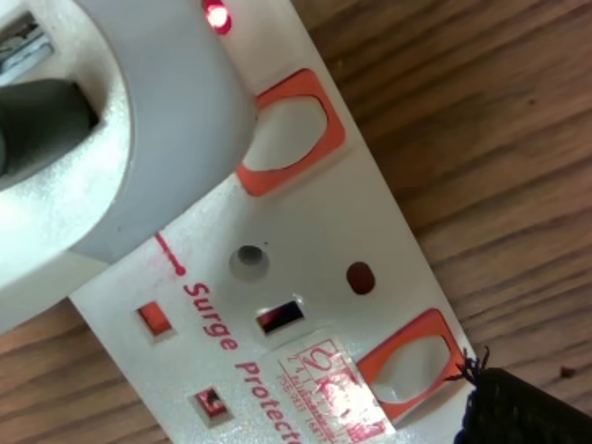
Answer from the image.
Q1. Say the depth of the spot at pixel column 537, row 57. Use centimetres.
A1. It's about 11.7 centimetres away.

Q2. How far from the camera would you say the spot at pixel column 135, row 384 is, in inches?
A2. The spot at pixel column 135, row 384 sits about 4.2 inches away.

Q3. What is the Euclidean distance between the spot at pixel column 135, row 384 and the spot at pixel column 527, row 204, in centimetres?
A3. approx 9.5 centimetres

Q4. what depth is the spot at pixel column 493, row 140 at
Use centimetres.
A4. Maybe 12.2 centimetres.

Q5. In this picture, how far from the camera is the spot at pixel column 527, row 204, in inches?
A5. Roughly 5.0 inches.

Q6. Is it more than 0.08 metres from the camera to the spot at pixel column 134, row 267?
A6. Yes.

